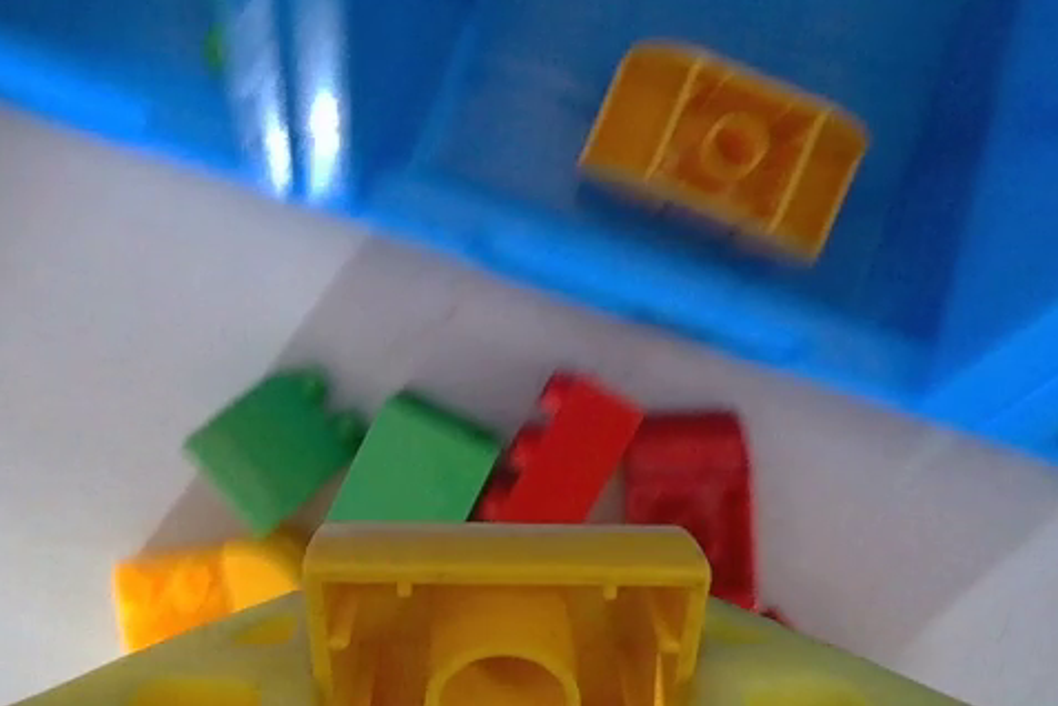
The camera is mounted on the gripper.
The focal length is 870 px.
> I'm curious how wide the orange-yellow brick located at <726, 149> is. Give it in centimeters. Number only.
3.5
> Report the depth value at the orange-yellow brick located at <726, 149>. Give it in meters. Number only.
0.202
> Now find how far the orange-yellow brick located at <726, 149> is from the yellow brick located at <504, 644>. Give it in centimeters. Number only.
15.6
